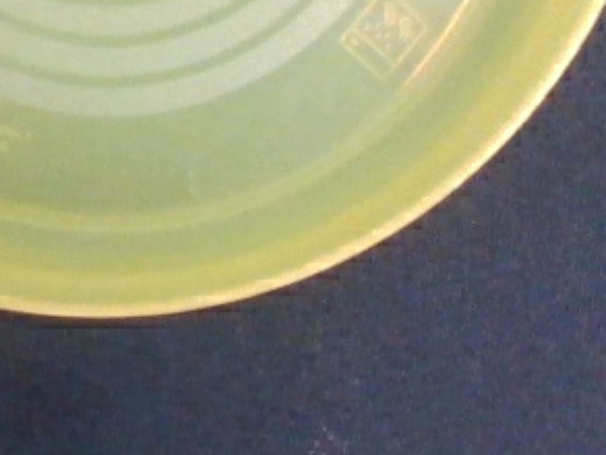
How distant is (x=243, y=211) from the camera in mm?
223

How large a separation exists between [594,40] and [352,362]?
0.07 metres

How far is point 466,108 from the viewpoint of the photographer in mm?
220

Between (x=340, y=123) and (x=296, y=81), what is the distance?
0.035 feet

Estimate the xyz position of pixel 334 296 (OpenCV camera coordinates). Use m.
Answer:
(0.006, 0.013, 0.227)

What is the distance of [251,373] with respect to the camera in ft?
0.74

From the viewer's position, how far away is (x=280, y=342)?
8.92 inches

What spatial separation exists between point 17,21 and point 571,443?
12.5cm

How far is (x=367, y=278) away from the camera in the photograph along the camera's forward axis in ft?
0.75

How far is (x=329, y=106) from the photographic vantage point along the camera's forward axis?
227 millimetres

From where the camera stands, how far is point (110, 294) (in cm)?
21.3

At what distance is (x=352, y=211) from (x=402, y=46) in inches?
1.29

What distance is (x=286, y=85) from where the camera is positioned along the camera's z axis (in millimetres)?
227

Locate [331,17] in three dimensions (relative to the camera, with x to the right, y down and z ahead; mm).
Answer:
(5, -37, 227)

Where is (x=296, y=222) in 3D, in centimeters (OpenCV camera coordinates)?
(-0.1, -0.1, 22.0)

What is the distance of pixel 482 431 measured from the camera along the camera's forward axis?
22.8 cm

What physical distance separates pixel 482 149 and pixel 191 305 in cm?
5.5

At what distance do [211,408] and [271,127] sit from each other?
5.2 cm
